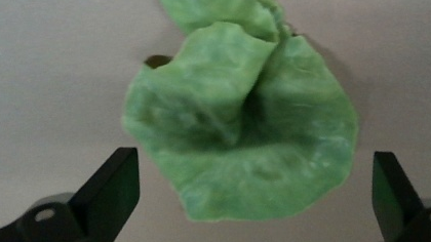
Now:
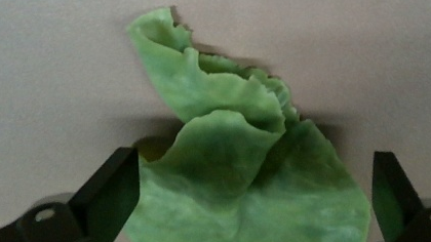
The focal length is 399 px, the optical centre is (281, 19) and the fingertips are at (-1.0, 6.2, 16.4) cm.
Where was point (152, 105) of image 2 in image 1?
[161, 29]
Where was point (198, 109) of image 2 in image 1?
[201, 23]
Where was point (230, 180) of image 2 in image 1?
[230, 87]
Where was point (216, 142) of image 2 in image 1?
[217, 50]
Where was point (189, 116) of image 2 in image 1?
[193, 29]
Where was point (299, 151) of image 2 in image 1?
[292, 62]
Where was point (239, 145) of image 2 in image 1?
[238, 53]
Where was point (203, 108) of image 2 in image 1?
[206, 22]
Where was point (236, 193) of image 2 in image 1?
[236, 98]
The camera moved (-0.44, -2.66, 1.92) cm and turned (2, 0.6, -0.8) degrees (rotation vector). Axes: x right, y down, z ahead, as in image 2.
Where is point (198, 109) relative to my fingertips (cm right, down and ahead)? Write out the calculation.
Match in image 1: (201, 23)
Lens distortion: small
With the camera's turn undone = (201, 23) rotated by (-2, -0.6, 0.8) degrees = (196, 36)
Disparity in y = 36 - 109 = -73 px
Pixels from centre = 36 - 19 = 17 px
Depth = (focal length · move down - pixels from centre · move ahead) / disparity = (399 · (-2.66) - 17 · 1.92) / (-73) = (-1061.34 - 32.64) / (-73) = -1093.98 / (-73) = 15.0 cm
Right of the camera = (x - centre x) · depth / focal length = (198 - 281) · 15.0 / 399 = -3.1 cm
Down from the camera = (y - centre y) · depth / focal length = (109 - 19) · 15.0 / 399 = 3.4 cm
From the fingertips = (right, down, depth) - fingertips = (-3.1, 3.4, 15.0) - (-1.0, 6.2, 16.4) = (-2.1, -2.8, -1.4) cm
Between the fingers? no
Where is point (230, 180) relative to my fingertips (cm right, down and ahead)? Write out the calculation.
Match in image 1: (230, 87)
Lens distortion: small
With the camera's turn undone = (230, 87) rotated by (-2, -0.6, 0.8) degrees = (224, 101)
Disparity in y = 101 - 180 = -79 px
Pixels from centre = 101 - 19 = 82 px
Depth = (focal length · move down - pixels from centre · move ahead) / disparity = (399 · (-2.66) - 82 · 1.92) / (-79) = (-1061.34 - 157.44) / (-79) = -1218.78 / (-79) = 15.4 cm
Right of the camera = (x - centre x) · depth / focal length = (230 - 281) · 15.4 / 399 = -2.0 cm
Down from the camera = (y - centre y) · depth / focal length = (180 - 19) · 15.4 / 399 = 6.2 cm
From the fingertips = (right, down, depth) - fingertips = (-2.0, 6.2, 15.4) - (-1.0, 6.2, 16.4) = (-1.0, 0.0, -1.0) cm
Between the fingers? yes
